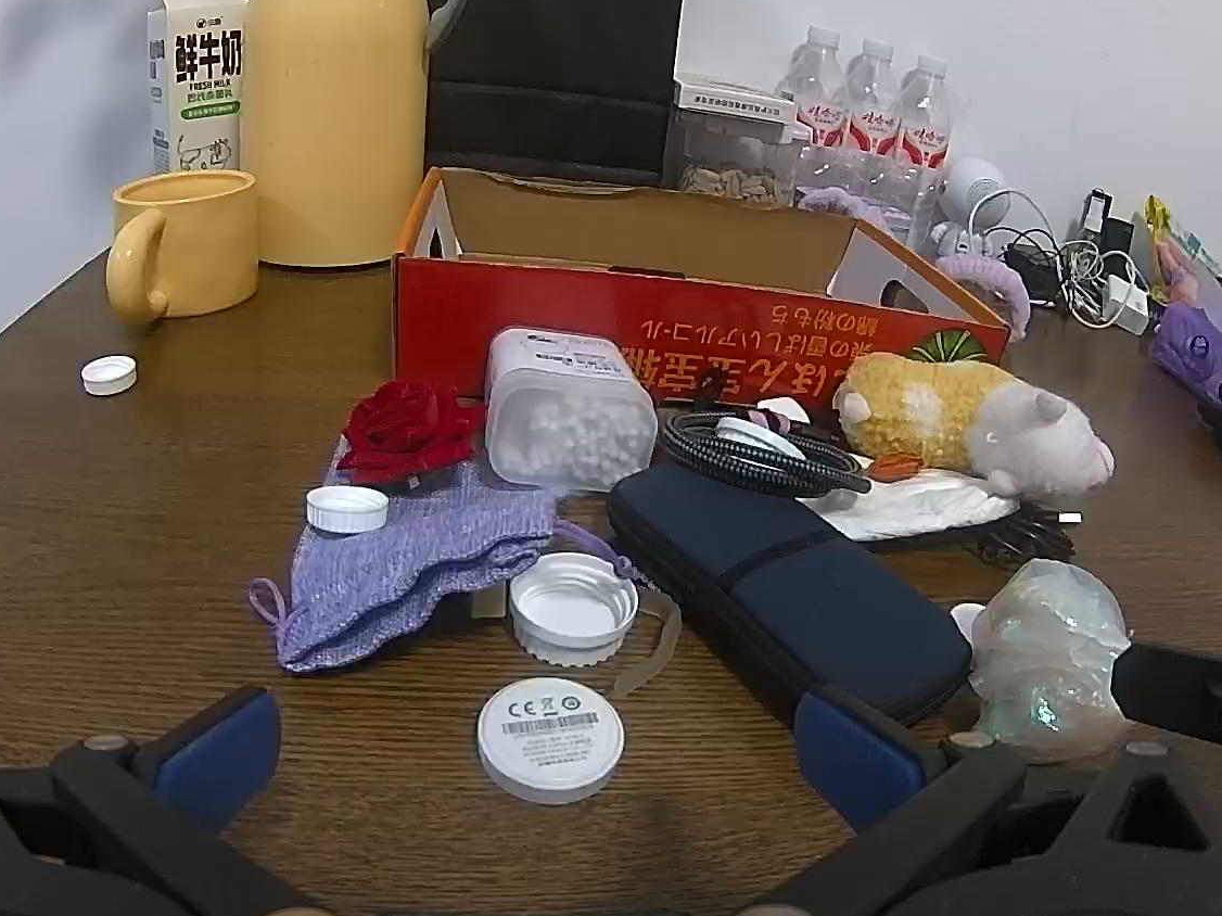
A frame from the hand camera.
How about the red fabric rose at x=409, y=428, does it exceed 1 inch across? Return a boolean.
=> True
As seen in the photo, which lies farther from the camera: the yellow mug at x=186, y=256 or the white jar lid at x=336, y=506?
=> yellow mug
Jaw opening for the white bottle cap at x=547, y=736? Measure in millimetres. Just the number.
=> 40
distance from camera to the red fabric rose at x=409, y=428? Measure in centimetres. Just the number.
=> 30.5
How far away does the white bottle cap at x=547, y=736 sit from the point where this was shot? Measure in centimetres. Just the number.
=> 21.6
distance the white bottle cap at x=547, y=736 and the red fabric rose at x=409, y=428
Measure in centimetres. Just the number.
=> 13.8
